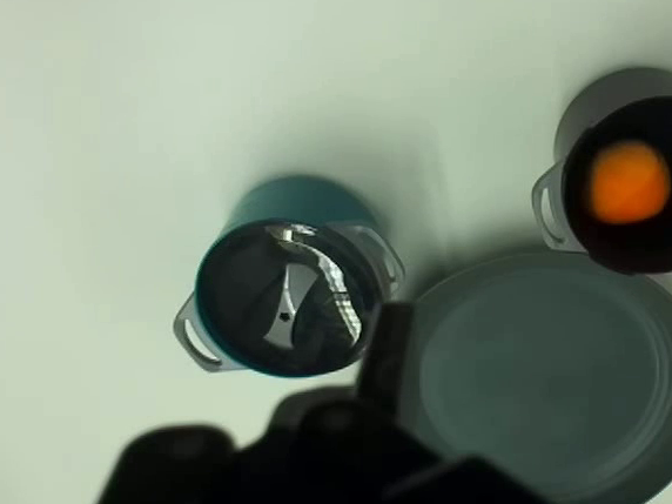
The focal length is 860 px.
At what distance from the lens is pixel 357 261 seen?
50.6cm

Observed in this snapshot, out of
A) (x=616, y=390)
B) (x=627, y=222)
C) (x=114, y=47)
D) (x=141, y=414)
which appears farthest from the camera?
(x=141, y=414)

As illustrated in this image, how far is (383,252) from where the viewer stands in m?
0.532

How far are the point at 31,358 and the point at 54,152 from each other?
174 millimetres

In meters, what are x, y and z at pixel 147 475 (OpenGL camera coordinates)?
(-0.022, -0.027, -0.109)

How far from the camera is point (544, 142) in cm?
56.2

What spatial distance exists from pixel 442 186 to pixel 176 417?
0.287 metres

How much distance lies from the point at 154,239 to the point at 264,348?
0.457ft

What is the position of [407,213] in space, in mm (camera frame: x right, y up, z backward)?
(50, 27, -599)

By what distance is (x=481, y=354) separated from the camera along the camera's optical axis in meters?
0.637

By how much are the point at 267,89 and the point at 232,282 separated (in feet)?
0.423

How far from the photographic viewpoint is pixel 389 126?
570 mm

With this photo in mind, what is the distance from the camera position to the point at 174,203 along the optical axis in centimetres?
61.8

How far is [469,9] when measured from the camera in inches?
20.72

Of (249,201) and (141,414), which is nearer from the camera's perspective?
(249,201)

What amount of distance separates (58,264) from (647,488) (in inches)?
18.04

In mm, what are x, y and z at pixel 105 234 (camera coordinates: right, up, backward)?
(-157, 13, -635)

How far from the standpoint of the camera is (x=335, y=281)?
50.9cm

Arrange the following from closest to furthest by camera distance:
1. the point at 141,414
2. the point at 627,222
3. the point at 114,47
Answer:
the point at 627,222 → the point at 114,47 → the point at 141,414

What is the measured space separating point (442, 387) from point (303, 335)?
0.545ft

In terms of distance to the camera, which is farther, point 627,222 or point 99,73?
point 99,73

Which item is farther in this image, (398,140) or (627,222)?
(398,140)

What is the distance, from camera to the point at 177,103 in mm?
581
